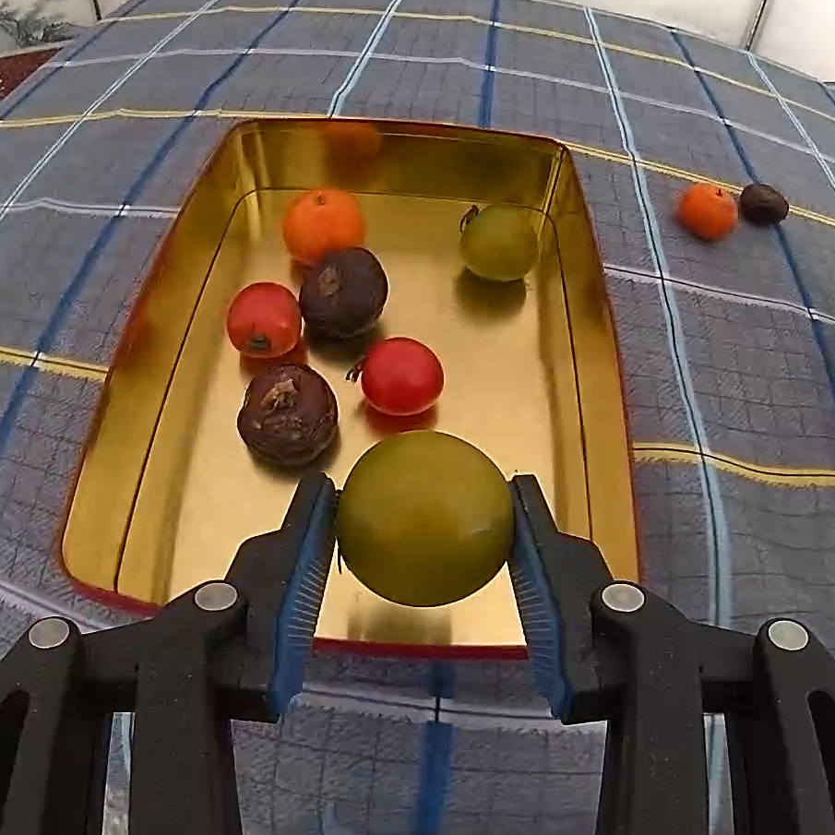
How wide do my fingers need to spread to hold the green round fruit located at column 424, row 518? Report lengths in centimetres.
3 centimetres
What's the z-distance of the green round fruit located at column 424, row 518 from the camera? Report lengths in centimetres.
10 centimetres
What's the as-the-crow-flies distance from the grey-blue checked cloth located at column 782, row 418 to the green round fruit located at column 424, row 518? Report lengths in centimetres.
22 centimetres
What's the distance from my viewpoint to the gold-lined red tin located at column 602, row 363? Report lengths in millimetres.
204 millimetres
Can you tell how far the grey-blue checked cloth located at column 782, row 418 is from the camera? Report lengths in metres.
0.23 metres
